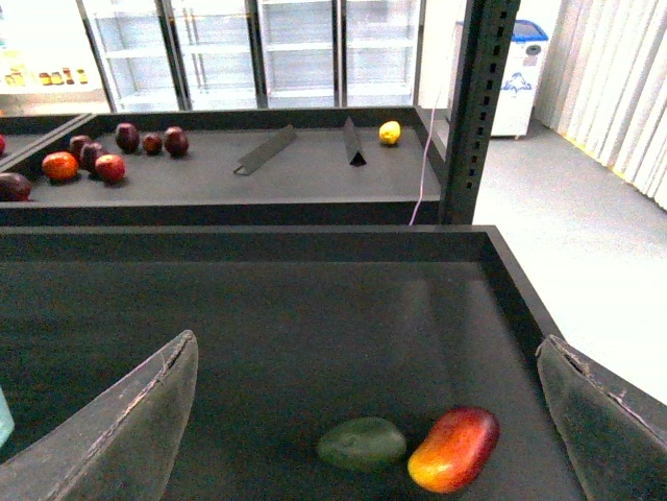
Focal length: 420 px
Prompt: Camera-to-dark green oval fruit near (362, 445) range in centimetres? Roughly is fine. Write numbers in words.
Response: Forty-five centimetres

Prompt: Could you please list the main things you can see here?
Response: Fruits, dark bins, gripper fingers, glass-doored shelves, ice freezer

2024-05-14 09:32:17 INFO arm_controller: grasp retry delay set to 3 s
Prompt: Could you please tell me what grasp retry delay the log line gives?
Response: The grasp retry delay is 3 s.

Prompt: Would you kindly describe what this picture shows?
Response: Two gripper fingers reach over a nearly empty dark bin with a green and a red-orange fruit in it, while more fruits sit in a bin behind and shelves stand in the background.

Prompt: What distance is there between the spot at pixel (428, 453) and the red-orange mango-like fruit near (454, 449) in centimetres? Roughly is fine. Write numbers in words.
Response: Three centimetres

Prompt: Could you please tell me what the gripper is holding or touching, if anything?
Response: The gripper does not appear to be holding or touching anything.

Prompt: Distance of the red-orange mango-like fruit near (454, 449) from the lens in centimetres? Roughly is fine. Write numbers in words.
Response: Forty-four centimetres

